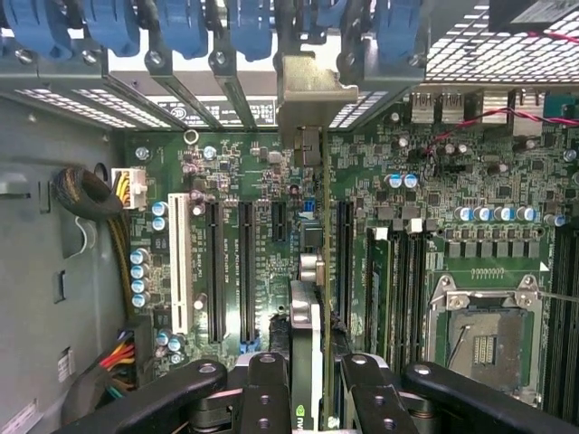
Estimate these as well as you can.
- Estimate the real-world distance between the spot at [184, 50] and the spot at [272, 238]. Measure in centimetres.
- Approx. 13.5 cm.
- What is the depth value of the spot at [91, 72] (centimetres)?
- Approx. 11.1 cm.
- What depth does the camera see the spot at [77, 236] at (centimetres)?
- Approx. 17.9 cm.
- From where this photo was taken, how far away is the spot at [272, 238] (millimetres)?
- Approx. 221 mm.
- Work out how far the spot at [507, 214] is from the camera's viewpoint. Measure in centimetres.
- Approx. 21.9 cm.
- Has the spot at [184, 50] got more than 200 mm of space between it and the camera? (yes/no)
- No.
